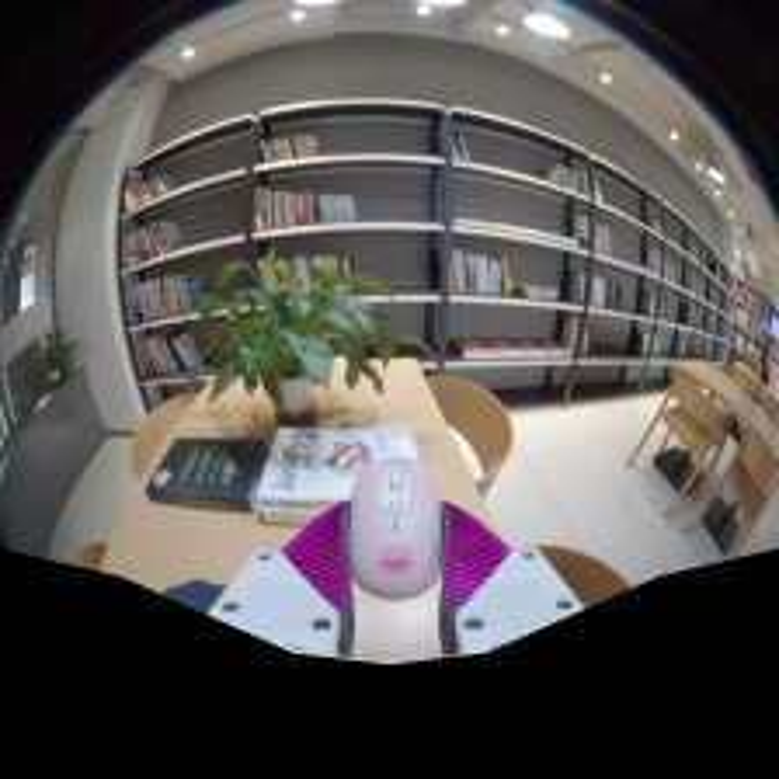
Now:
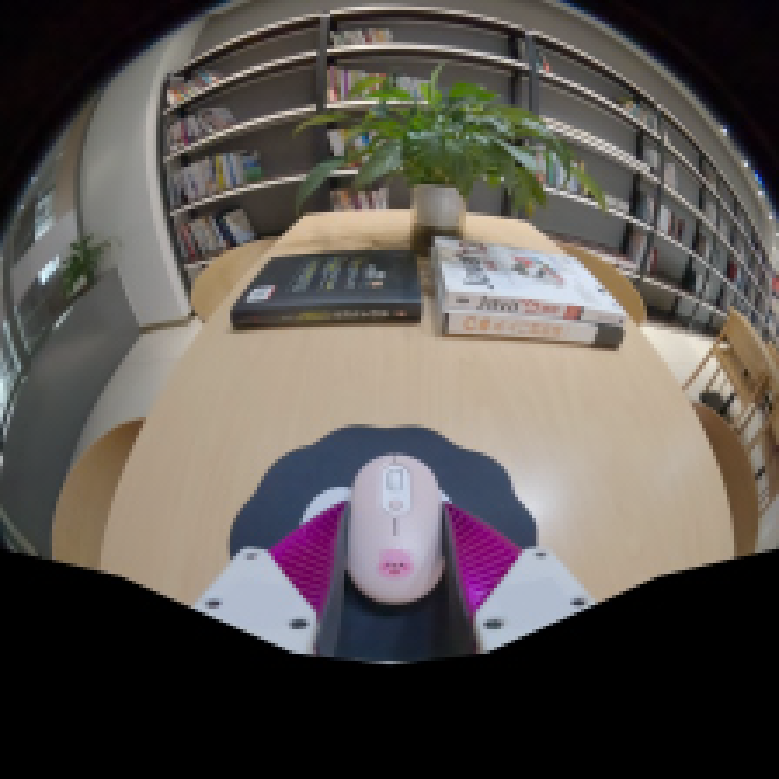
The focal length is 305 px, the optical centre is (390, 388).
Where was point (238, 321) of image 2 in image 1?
[151, 495]
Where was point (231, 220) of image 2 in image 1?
[180, 344]
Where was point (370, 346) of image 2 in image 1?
[218, 528]
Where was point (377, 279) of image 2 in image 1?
[228, 476]
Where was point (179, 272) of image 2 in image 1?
[137, 387]
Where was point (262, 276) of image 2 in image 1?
[166, 459]
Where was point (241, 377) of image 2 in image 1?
[152, 537]
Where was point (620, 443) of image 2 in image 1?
[374, 611]
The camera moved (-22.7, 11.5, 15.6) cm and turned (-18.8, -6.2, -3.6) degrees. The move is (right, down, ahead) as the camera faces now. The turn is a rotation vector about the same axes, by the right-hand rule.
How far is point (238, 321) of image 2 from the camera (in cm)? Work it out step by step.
In image 1: (151, 495)
Lens distortion: too large to triangulate
Depth by eye ≈ 35.4 cm
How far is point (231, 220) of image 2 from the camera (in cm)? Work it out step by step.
In image 1: (180, 344)
Lens distortion: too large to triangulate
Depth by eye ≈ 152.7 cm
